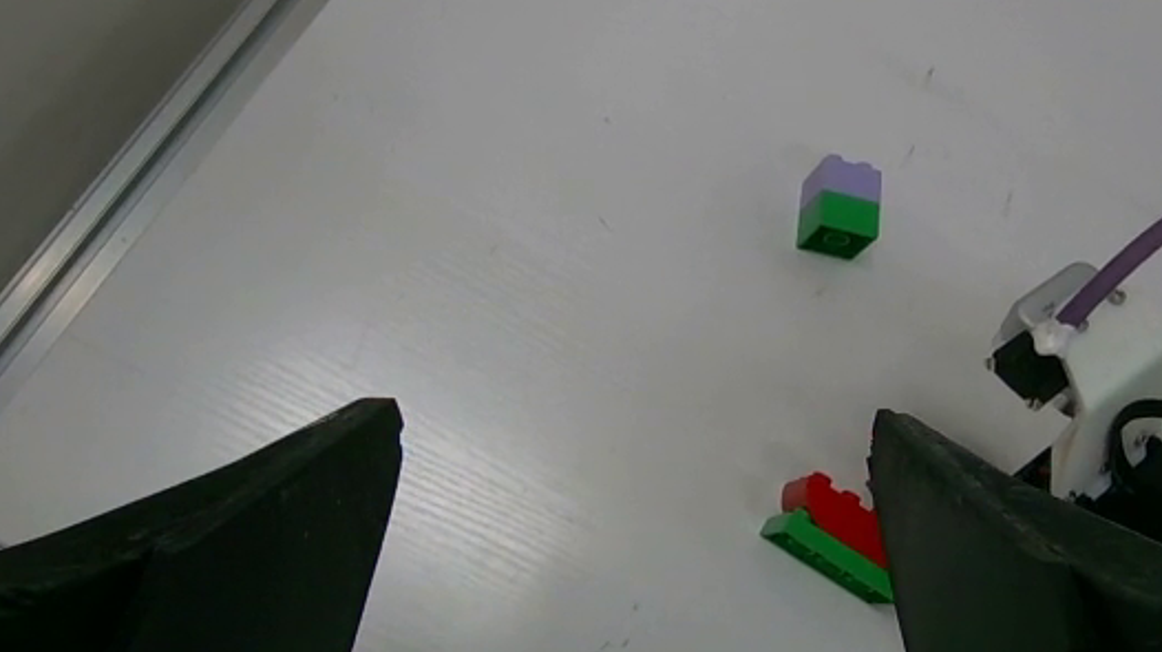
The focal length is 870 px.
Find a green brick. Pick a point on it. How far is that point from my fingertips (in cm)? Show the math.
Where the fingertips would meet: pixel (629, 425), depth ≈ 14.9 cm
Green brick: pixel (838, 226), depth ≈ 42.4 cm
Forward = object depth - fingertip depth = 42.4 - 14.9 = 27.5 cm
Right of the fingertips ≈ 9.1 cm
Down from the fingertips ≈ -6.6 cm
Total distance = √(forward² + right² + down²) = √(27.5² + 9.1² + (-6.6)²) = 29.7 cm
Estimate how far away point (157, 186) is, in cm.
39.5
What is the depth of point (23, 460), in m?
0.34
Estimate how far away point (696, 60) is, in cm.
46.9
